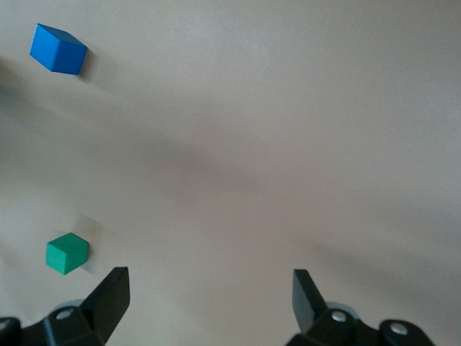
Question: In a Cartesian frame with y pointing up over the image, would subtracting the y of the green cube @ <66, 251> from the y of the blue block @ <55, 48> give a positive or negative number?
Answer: positive

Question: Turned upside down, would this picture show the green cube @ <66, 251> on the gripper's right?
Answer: yes

